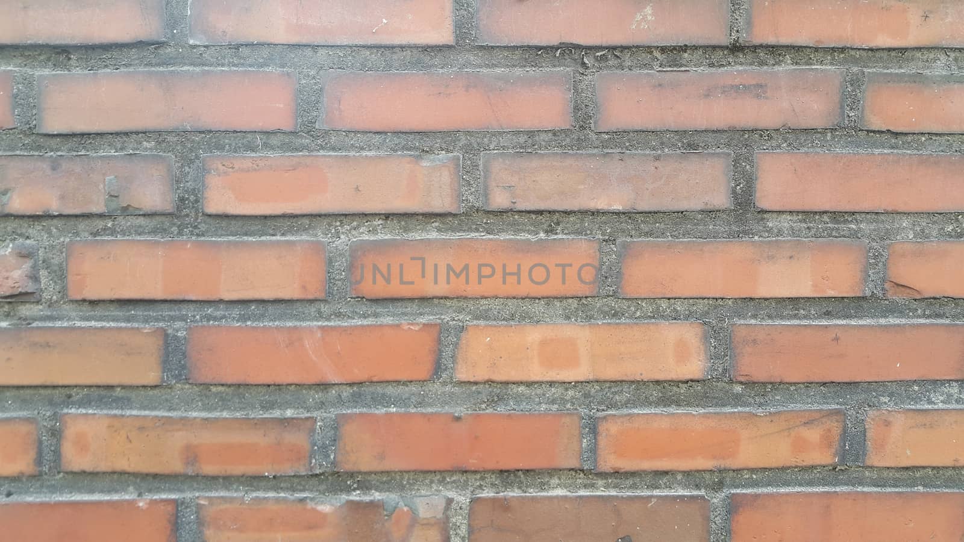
* **the orange brick near (197, 270) depth (centimetres):** 57.2
* **distance from camera to the weathered brick near (166, 100) (centimetres):** 57.0
* **distance from camera to the spot at (325, 139) (centimetres):** 57.3
* **the weathered brick near (166, 100) distance from the orange brick near (197, 270) (centimetres):** 14.4
* **estimated depth of the spot at (902, 383) (centimetres):** 58.8
* **estimated depth of the spot at (305, 297) (centimetres):** 57.4
